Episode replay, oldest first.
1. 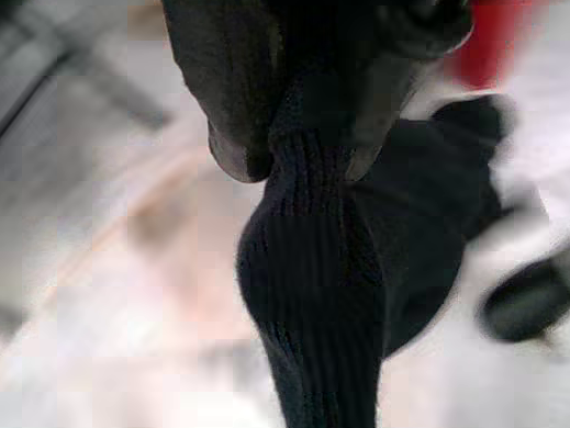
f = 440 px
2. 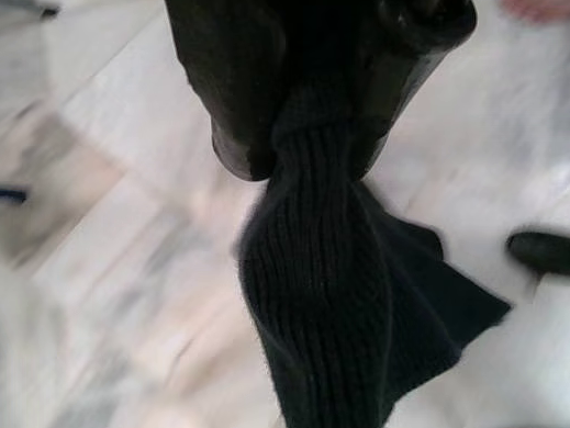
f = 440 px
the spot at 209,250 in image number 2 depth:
802 mm
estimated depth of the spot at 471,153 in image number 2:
710 mm
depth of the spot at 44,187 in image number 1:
782 mm
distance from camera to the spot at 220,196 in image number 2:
810 mm
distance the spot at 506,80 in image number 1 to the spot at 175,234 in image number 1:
532 mm
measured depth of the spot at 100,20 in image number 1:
851 mm
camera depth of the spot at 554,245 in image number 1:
549 mm
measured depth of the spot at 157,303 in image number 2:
811 mm
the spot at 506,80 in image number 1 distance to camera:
616 mm
